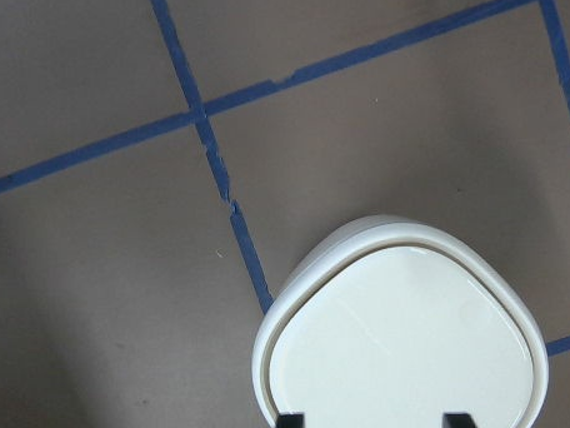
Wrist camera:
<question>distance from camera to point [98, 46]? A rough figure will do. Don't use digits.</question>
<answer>forty centimetres</answer>
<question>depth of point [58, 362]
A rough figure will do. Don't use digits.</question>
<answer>forty-two centimetres</answer>
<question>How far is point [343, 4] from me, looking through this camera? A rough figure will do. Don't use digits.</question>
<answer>thirty-nine centimetres</answer>
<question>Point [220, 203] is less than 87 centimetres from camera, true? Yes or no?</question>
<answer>yes</answer>
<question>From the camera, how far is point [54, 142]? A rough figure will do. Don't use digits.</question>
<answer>forty-one centimetres</answer>
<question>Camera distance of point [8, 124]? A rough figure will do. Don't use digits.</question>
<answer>forty-one centimetres</answer>
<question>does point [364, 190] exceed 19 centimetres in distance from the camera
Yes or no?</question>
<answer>yes</answer>
